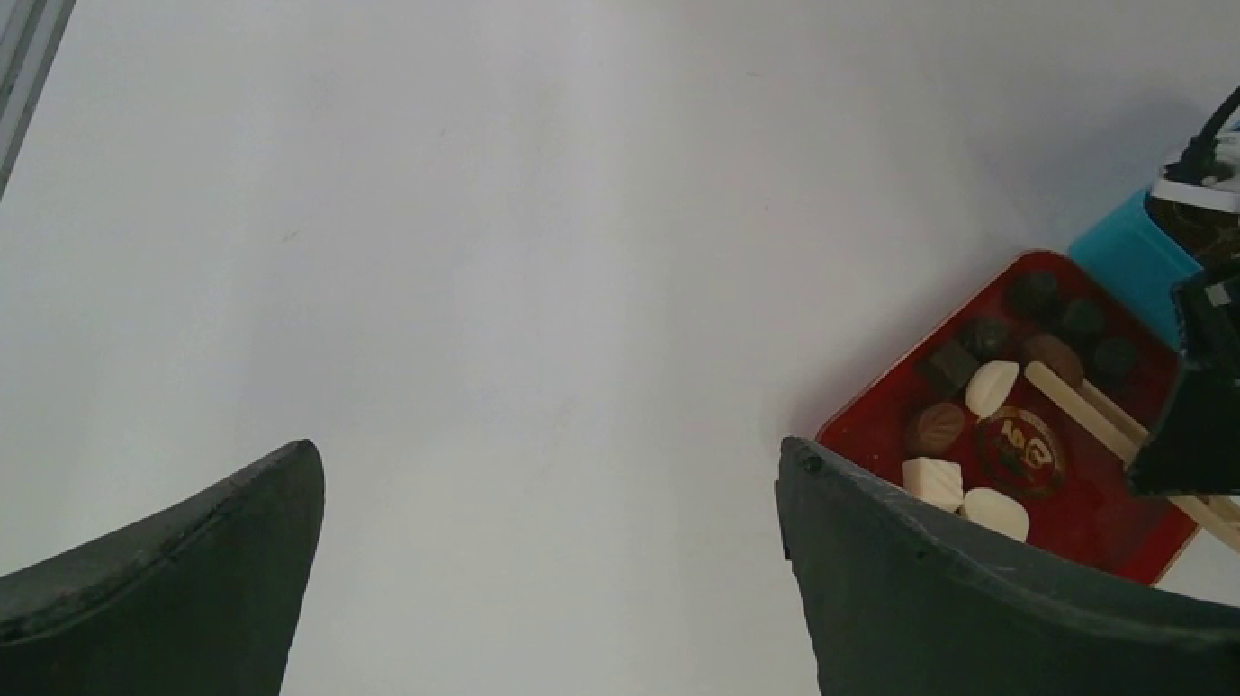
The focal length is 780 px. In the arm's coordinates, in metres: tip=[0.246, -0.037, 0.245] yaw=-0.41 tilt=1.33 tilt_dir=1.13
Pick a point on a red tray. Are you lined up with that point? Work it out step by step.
Red tray: at (1116, 531)
Going straight down, the gripper lands at: (494, 618)
Error right in the picture ~ 0.338 m
Error up in the picture ~ 0.048 m
Picture right, in the arm's axes = (cos(yaw), sin(yaw)) = (cos(-0.41), sin(-0.41)) = (0.917, -0.399)
Picture up, in the arm's axes = (-sin(yaw), cos(yaw)) = (0.399, 0.917)
Move = error right * picture right + error up * picture up = 0.338 * (0.917, -0.399) + 0.048 * (0.399, 0.917) = (0.329, -0.091) m
Target = tip + move = (0.246, -0.037) + (0.329, -0.091) = (0.575, -0.128) m
Length of the move = sqrt(0.329**2 + (-0.091)**2) = 0.341 m
Lined up (within 0.02 m)? 0.341 >= 0.02, so no
